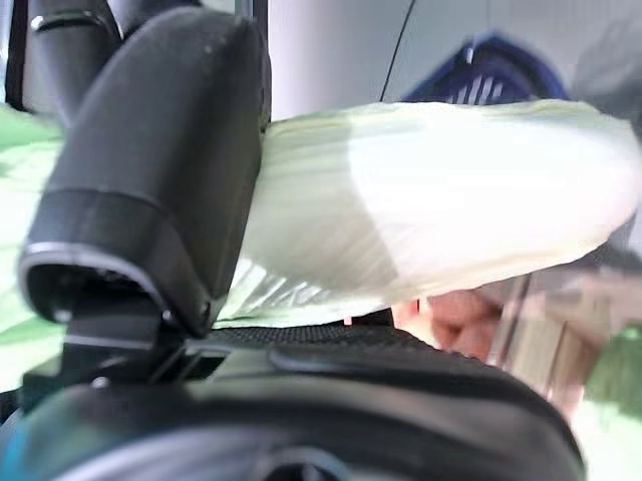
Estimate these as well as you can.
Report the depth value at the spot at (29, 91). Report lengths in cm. 27.8 cm
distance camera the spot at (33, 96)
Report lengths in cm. 27.9 cm
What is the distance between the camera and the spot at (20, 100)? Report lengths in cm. 27.6 cm
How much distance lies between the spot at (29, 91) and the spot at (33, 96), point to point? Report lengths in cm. 0.6 cm
